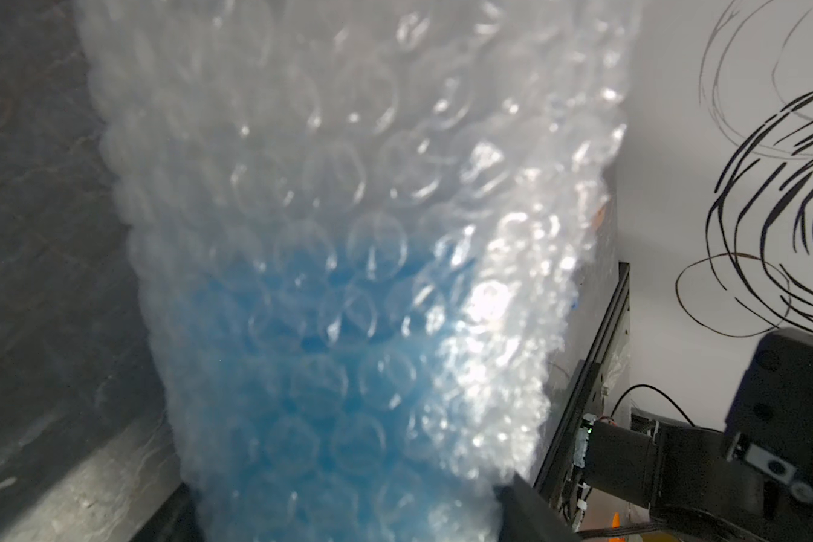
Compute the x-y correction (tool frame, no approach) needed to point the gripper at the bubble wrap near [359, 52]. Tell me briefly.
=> Translate 1 mm to the right and 86 mm up.
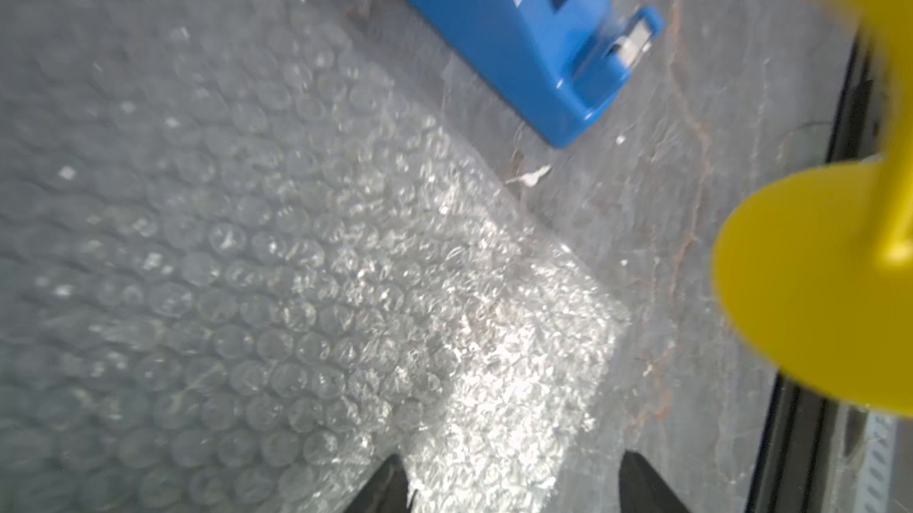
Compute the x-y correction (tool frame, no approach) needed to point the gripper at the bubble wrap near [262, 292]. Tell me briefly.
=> Translate 77 mm to the left and 22 mm up.
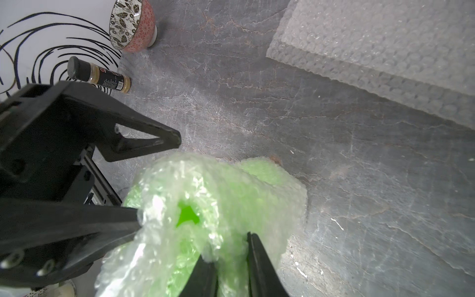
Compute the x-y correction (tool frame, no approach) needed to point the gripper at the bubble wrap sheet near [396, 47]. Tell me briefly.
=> Translate 164 mm to the right and 98 mm up.
